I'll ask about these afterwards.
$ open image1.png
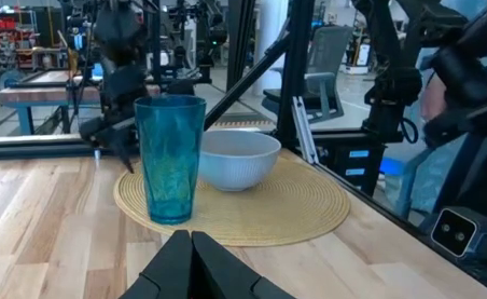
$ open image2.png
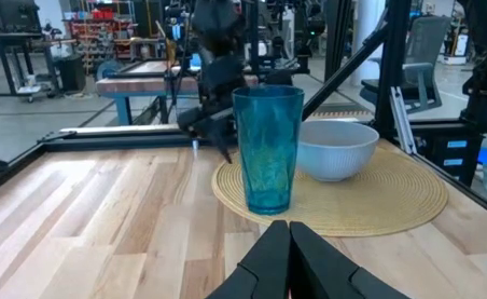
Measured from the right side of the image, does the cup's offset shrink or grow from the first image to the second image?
Shrink

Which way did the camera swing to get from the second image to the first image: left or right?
Right

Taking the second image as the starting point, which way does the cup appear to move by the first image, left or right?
Left

